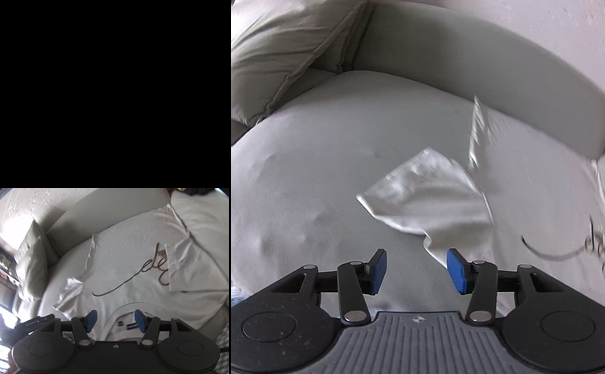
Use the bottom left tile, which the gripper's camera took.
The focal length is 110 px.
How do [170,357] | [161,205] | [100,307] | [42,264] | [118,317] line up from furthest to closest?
[42,264] → [161,205] → [100,307] → [118,317] → [170,357]

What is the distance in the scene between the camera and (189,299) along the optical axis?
6.31 inches

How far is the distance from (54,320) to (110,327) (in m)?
0.146

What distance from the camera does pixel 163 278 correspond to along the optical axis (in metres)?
0.211

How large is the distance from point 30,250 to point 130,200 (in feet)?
2.518

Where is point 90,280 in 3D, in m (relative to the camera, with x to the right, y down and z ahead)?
(-0.089, -0.025, 0.345)

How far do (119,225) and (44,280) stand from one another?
60.8 centimetres

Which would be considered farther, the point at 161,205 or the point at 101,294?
the point at 161,205

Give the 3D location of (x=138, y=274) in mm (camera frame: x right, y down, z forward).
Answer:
(52, -33, 253)

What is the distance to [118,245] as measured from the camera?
376 mm

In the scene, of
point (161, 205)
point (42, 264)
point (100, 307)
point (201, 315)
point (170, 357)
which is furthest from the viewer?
point (42, 264)

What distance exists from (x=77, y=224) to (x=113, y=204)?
26.1 cm

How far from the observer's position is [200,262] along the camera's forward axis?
0.586 feet

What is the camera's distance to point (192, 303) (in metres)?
0.153

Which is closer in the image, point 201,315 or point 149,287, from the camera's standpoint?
point 201,315

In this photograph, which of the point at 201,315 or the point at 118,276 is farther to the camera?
the point at 118,276

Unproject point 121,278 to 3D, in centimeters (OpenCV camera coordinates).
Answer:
(1.1, -2.7, 27.9)

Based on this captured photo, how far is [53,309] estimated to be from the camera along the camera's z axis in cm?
40.0

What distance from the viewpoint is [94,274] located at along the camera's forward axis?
0.354 metres

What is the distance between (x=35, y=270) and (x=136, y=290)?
0.736m

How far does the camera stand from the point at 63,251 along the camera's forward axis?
0.714 metres

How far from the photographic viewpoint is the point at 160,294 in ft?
0.639

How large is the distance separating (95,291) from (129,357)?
267 millimetres
